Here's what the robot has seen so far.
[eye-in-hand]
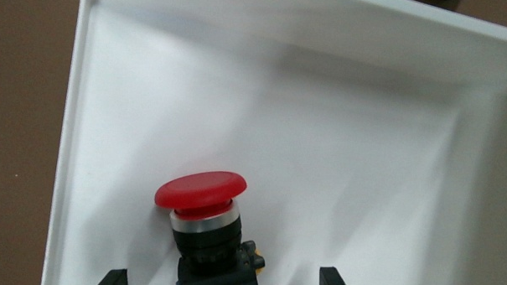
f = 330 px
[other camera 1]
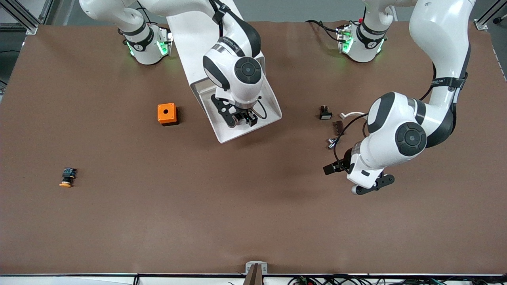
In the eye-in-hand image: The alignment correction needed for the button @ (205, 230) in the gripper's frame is 0.005 m to the left and 0.034 m up.
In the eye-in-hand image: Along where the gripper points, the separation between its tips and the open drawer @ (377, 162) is 0.016 m.
